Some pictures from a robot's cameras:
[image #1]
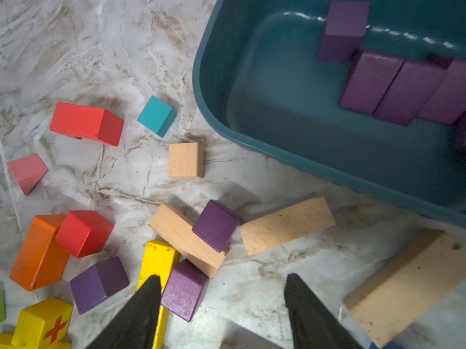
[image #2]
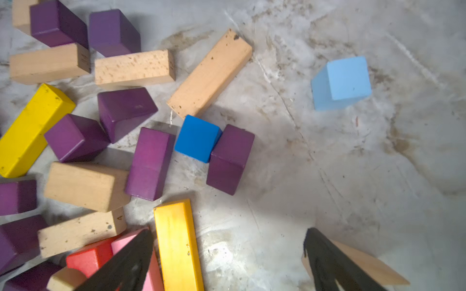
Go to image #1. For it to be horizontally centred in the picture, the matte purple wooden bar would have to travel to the left.
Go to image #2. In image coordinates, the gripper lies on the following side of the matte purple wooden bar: right.
